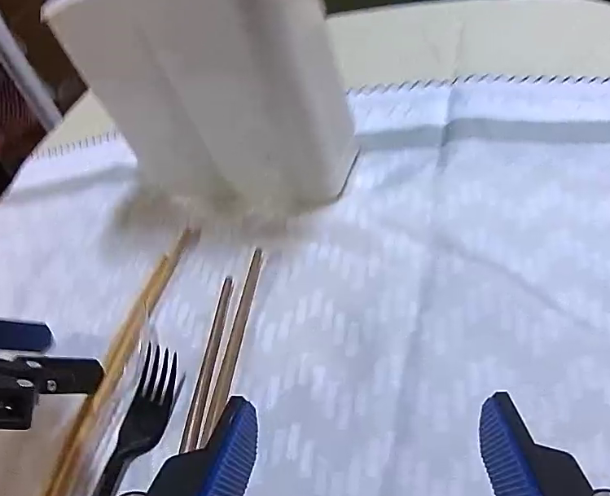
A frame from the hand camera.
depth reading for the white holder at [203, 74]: 9 inches
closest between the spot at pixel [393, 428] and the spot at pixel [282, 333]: the spot at pixel [393, 428]
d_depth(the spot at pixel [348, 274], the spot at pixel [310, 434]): 2 inches
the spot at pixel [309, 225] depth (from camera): 11 inches
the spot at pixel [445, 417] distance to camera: 7 inches
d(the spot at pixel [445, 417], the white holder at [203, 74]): 8 inches
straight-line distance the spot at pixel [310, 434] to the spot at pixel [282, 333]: 2 inches
